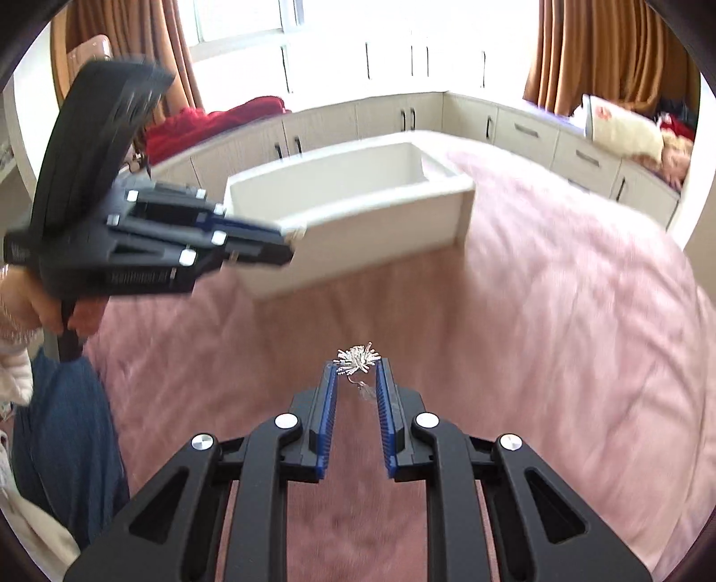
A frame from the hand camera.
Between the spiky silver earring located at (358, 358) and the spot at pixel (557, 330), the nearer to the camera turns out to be the spiky silver earring located at (358, 358).
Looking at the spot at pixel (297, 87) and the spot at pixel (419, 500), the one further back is the spot at pixel (297, 87).
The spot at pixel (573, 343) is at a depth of 0.231 m.
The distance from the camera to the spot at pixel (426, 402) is 0.231 m.
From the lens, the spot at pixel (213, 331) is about 0.304 m away.
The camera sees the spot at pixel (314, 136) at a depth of 0.939 m.
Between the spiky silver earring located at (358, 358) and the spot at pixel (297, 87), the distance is 1.770 m.
